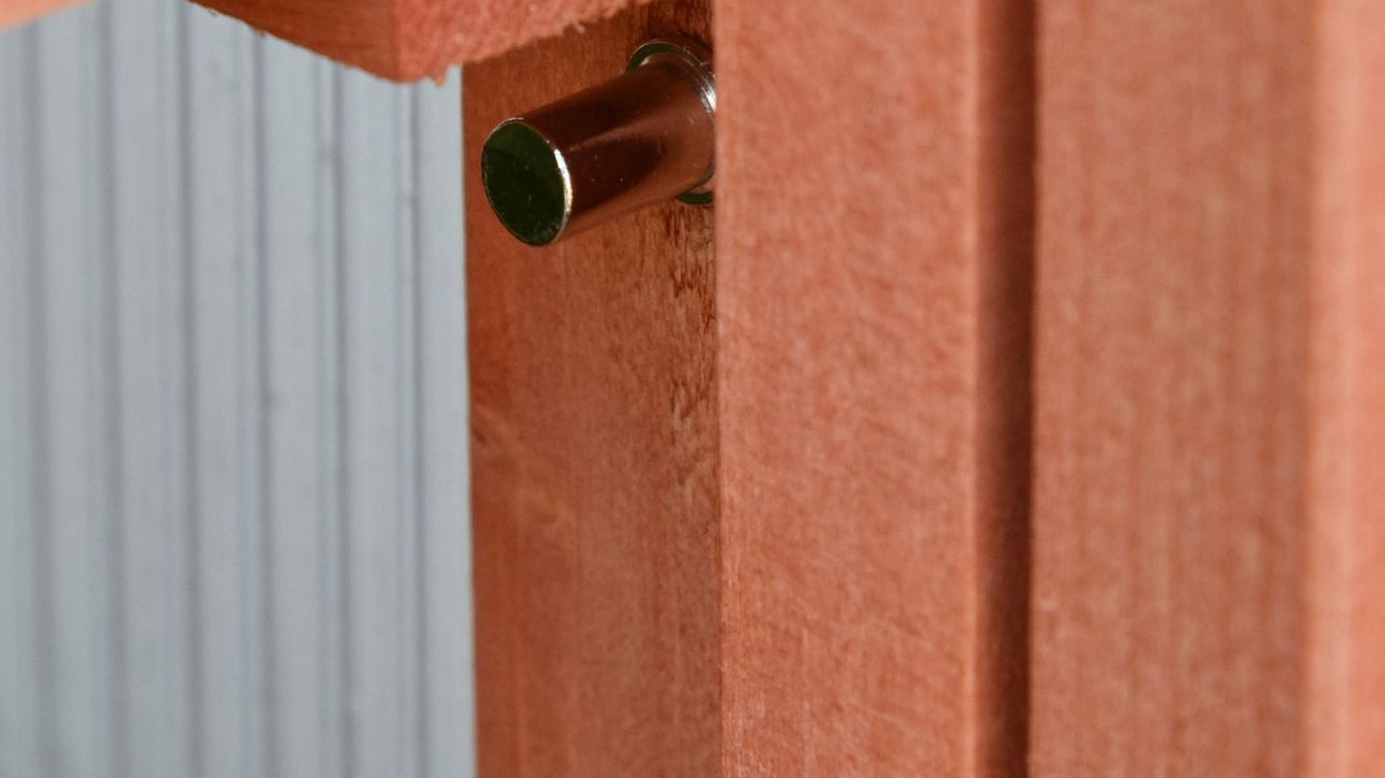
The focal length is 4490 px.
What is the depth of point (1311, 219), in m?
0.223
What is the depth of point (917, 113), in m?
0.239
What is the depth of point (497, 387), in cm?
30.4
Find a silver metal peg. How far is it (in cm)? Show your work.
Location: (607, 147)
Endpoints: (492, 208), (716, 91)
Size in pixels = sqrt((716 - 492)^2 + (208 - 91)^2) = 253 px
True size ≈ 1.5 cm
Depth = focal length * true size / size in pixels = 4490 * 1.5 / 253 = 26.6 cm
